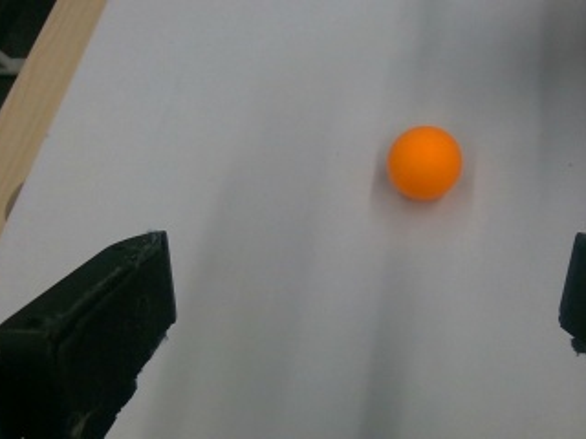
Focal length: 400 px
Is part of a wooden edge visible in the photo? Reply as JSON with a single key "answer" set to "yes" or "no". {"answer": "yes"}
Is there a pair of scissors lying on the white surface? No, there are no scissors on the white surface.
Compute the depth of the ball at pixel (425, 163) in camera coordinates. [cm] 19.9cm
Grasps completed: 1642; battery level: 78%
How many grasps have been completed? 1642 grasps
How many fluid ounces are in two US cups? 16 fluid ounces
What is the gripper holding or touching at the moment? Nothing
